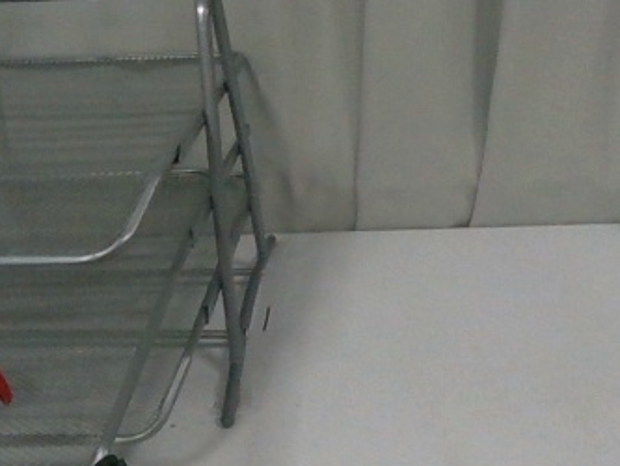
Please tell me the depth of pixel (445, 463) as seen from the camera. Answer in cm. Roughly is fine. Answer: It's 46 centimeters away.
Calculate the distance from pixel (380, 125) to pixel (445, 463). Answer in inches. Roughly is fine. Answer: Estimated: 13 inches.
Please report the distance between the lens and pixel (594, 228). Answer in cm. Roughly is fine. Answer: Approximately 75 centimeters.
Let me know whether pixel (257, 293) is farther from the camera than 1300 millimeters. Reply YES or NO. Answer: NO
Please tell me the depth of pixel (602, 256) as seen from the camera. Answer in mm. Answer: Pixel (602, 256) sits about 697 millimeters away.
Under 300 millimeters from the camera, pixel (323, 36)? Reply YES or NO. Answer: NO
